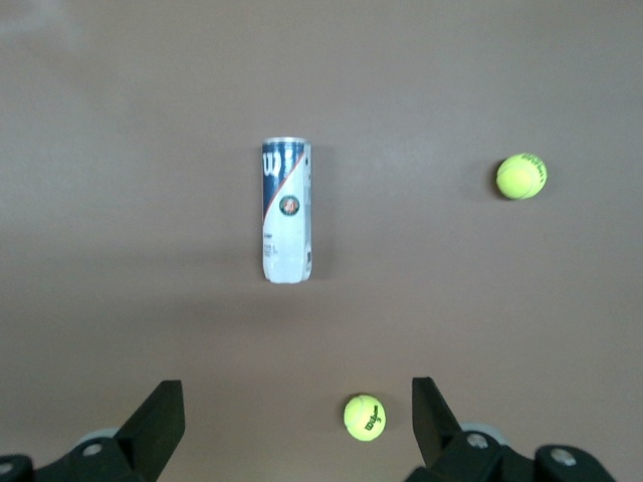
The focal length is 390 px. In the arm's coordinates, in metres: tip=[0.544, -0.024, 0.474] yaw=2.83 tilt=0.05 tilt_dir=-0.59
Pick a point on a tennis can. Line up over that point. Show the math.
Tennis can: at (286, 211)
Spot straight below the gripper: (328, 249)
Error right in the image ≈ -0.056 m
Error up in the image ≈ 0.064 m
Image right, in the arm's axes = (cos(yaw), sin(yaw)) = (cos(2.83), sin(2.83)) = (-0.952, 0.307)
Image up, in the arm's axes = (-sin(yaw), cos(yaw)) = (-0.307, -0.952)
Move = error right * image right + error up * image up = -0.056 * (-0.952, 0.307) + 0.064 * (-0.307, -0.952) = (0.034, -0.078) m
New position = tip + move = (0.544, -0.024) + (0.034, -0.078) = (0.578, -0.102) m
Length of the move = sqrt(0.034^2 + (-0.078)^2) = 0.085 m
Already lined up (within 0.02 m)? 0.085 >= 0.02, so no
